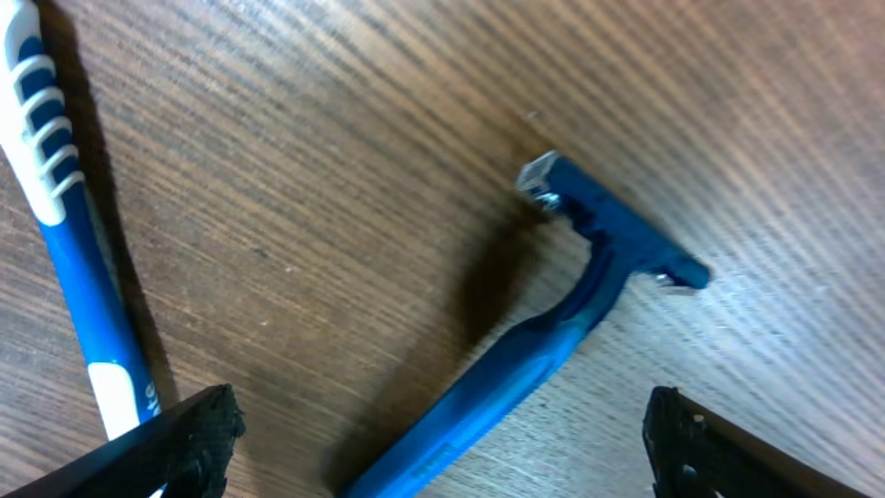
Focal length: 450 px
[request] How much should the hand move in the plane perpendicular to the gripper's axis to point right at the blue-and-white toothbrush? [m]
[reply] 0.065 to the left and 0.059 up
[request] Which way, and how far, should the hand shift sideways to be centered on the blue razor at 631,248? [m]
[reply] 0.036 to the right
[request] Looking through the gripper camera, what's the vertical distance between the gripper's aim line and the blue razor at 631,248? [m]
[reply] 0.036 up
